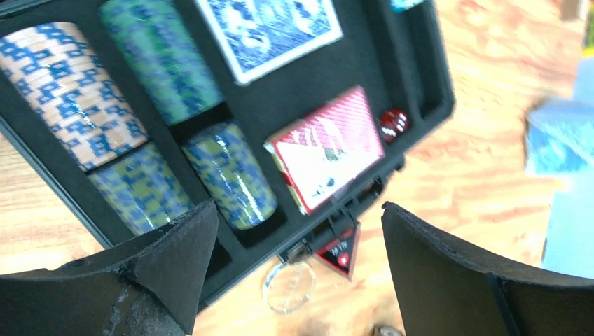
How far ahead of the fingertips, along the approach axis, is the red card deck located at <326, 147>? 8.2 cm in the pointing direction.
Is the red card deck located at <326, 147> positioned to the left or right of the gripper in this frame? The red card deck located at <326, 147>? right.
